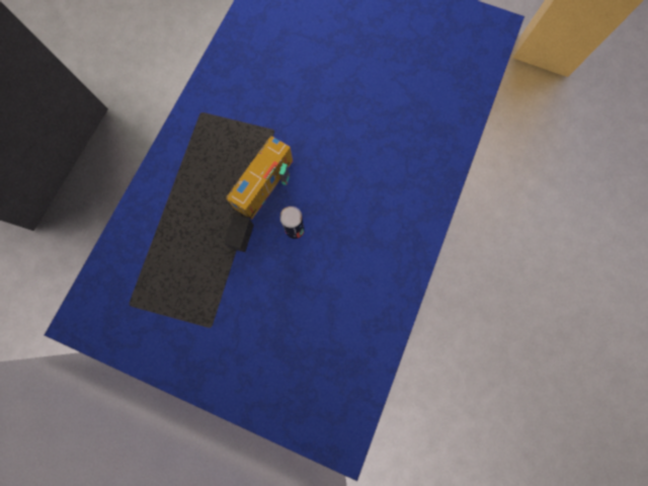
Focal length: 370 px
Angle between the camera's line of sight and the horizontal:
78°
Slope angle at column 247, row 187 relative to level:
0°
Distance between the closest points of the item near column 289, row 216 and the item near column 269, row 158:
4 in
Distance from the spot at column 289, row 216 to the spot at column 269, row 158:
7 in
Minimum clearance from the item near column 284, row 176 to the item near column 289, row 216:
4 in
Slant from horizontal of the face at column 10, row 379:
90°
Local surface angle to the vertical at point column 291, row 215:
90°
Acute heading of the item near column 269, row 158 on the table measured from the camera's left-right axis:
58°
